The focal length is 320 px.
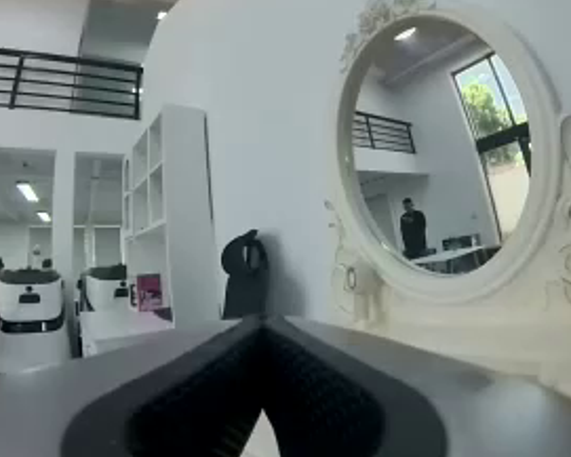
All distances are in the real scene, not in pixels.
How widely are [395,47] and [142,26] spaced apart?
17.034 feet

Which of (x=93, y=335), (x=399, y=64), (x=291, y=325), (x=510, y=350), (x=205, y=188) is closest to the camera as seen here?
(x=291, y=325)

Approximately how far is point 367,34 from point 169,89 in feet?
7.302

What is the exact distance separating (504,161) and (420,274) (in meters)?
0.289

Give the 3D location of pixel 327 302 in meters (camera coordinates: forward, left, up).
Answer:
(0.960, -0.125, -0.221)

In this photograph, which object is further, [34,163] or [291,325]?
[34,163]

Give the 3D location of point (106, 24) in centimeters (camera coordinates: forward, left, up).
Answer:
(389.1, 283.5, 313.7)

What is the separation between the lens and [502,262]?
0.522 m

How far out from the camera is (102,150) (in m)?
3.301

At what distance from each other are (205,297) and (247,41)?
125.3 cm

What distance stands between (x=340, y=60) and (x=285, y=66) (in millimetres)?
291

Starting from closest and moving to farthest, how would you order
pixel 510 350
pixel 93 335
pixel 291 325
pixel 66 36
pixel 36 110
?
pixel 291 325
pixel 510 350
pixel 93 335
pixel 36 110
pixel 66 36

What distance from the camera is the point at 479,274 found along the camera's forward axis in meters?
0.565

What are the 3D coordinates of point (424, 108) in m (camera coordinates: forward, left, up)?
(0.657, -0.319, 0.261)

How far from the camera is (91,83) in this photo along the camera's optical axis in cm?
343.1

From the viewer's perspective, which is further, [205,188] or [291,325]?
[205,188]

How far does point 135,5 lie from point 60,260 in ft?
13.527

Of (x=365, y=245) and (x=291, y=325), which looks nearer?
(x=291, y=325)

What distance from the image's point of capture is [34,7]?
3.132 metres

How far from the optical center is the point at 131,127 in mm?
3558

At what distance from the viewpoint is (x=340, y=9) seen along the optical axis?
2.613 ft

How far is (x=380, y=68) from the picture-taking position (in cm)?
73.1

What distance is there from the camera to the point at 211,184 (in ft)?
5.414
